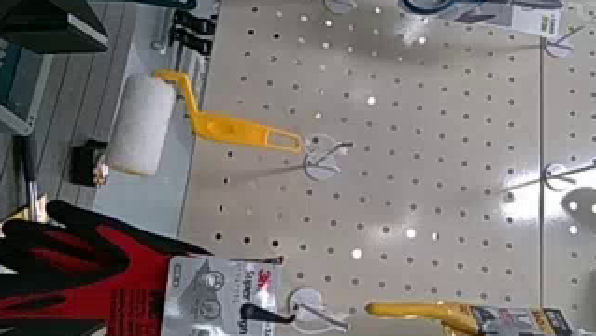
Need depth of the surface at <434, 217> from the camera.
(A) 176 mm
(B) 279 mm
(C) 440 mm
C
Of the surface at <494, 165> and the surface at <85, 316>, which one is farther from the camera?
(A) the surface at <494, 165>
(B) the surface at <85, 316>
A
Find the depth of the surface at <208, 318>.
(A) 297 mm
(B) 141 mm
(C) 205 mm
A
